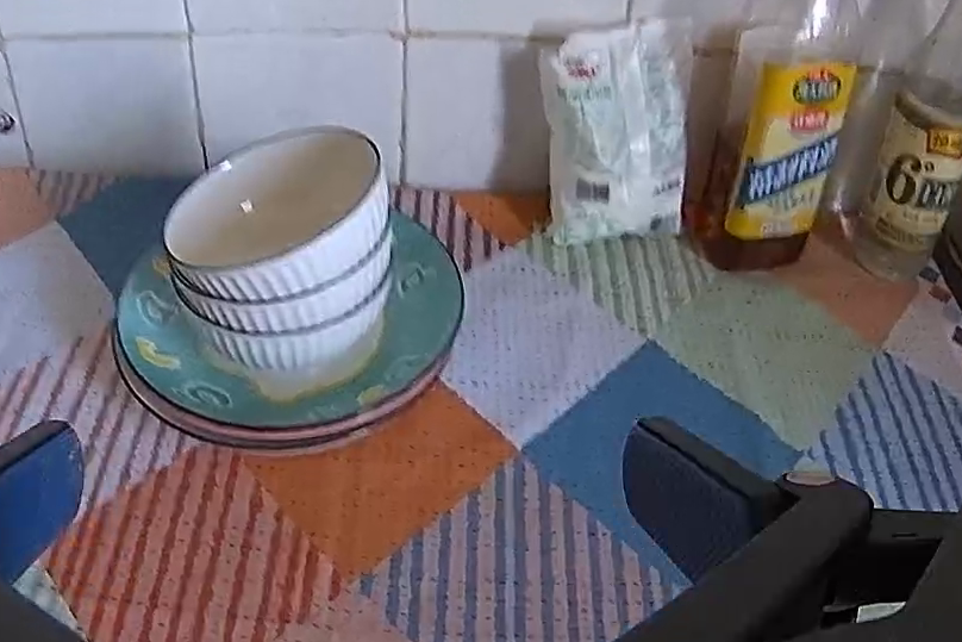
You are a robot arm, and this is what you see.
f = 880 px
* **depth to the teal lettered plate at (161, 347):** 50 centimetres
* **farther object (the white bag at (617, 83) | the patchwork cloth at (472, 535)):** the white bag
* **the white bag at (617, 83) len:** 14 centimetres
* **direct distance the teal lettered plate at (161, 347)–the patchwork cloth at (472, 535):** 21 centimetres
